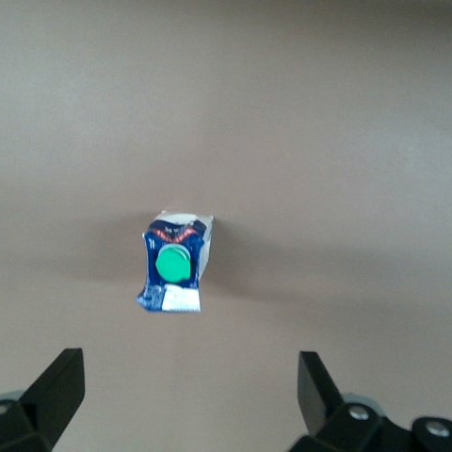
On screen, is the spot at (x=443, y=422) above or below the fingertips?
below
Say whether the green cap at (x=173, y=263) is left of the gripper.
yes
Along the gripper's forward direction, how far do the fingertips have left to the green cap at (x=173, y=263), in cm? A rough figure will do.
roughly 19 cm
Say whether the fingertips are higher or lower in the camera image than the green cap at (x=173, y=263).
lower
